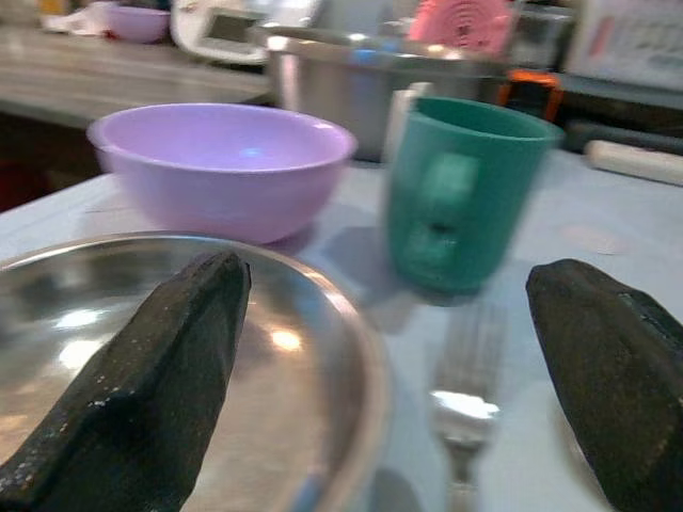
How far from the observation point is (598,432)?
0.073 metres

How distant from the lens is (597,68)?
590 millimetres

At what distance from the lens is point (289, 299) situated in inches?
7.57

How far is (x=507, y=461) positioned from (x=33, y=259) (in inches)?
7.79

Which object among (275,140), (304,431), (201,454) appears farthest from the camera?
(275,140)

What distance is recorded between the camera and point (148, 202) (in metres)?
0.214

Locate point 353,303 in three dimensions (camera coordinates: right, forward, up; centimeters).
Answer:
(0.4, 18.2, -2.2)

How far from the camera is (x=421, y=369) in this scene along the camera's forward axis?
0.190m

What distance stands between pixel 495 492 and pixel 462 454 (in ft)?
0.050

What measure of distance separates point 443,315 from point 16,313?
0.190 meters

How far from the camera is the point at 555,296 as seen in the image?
88 mm

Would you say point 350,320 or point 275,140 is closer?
point 350,320

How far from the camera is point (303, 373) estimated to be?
0.173 metres

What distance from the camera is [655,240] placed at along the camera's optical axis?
1.153 ft

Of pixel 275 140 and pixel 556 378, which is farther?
pixel 275 140

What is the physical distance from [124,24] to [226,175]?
3.093ft

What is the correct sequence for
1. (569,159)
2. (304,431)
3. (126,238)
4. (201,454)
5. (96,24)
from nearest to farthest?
(201,454)
(304,431)
(126,238)
(569,159)
(96,24)

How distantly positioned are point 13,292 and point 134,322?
0.451ft

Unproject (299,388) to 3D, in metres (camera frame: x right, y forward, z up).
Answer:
(-0.017, 0.168, -0.053)

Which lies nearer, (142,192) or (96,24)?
(142,192)

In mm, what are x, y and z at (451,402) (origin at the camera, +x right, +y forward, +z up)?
(41, 164, -57)

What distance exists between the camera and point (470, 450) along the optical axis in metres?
0.157

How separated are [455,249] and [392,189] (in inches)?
1.82
